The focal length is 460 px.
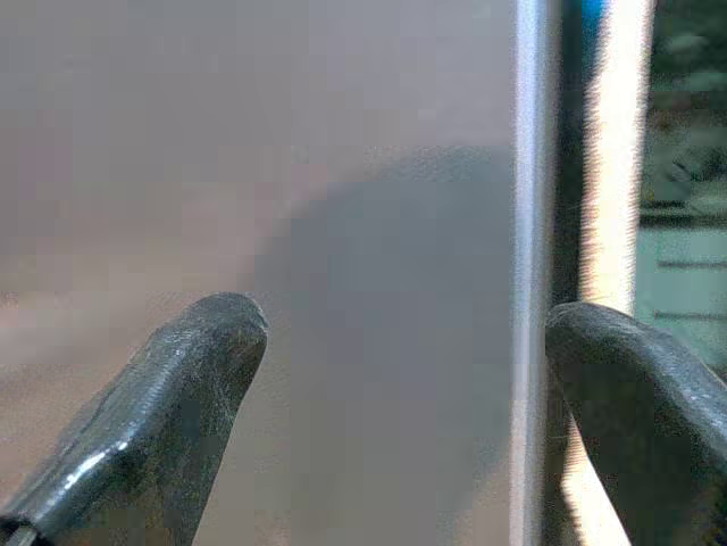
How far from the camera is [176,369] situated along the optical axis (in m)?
0.07

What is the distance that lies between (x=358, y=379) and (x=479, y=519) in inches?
3.22

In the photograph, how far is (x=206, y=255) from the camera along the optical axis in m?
0.18

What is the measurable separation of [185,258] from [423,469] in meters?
0.13

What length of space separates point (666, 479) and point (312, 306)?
13.1cm

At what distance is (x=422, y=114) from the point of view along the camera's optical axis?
14.9 cm

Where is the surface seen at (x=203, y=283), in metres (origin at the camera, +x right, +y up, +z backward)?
(-0.065, -0.003, -0.185)

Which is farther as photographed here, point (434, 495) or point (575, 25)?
point (434, 495)

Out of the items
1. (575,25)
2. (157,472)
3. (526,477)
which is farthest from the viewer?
(526,477)

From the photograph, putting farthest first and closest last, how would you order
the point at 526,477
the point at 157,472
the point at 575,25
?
the point at 526,477 > the point at 575,25 > the point at 157,472

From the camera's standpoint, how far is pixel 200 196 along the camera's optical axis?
174mm

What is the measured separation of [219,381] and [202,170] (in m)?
0.12

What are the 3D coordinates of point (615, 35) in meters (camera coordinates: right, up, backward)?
(0.071, 0.069, -0.131)

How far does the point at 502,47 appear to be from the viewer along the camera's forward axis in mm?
139

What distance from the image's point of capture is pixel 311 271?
17.4cm

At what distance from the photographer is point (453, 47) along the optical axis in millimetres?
141

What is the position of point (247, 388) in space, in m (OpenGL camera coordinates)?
(-0.023, -0.022, -0.091)

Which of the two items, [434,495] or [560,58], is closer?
[560,58]

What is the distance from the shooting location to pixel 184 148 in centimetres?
17.0

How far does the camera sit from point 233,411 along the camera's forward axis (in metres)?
0.09

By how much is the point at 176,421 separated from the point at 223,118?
128 millimetres

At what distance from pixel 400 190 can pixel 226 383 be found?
9.9cm
